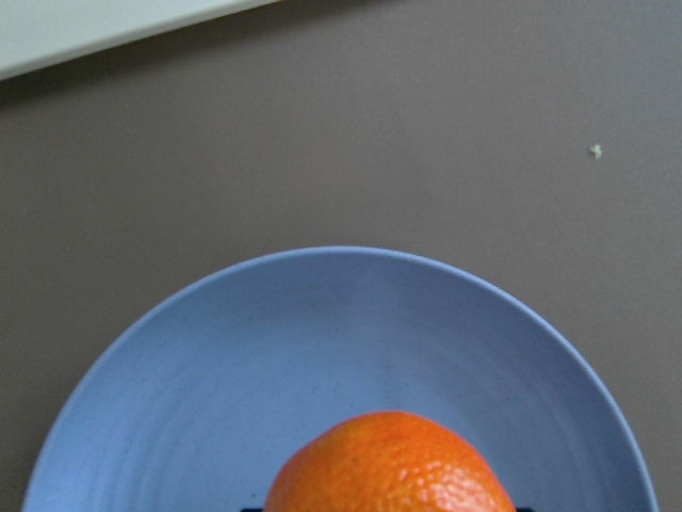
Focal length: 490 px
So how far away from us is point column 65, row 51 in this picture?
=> 218 millimetres
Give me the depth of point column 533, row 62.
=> 226 millimetres
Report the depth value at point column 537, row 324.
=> 187 millimetres
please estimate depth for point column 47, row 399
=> 206 millimetres
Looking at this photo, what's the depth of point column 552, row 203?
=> 219 millimetres
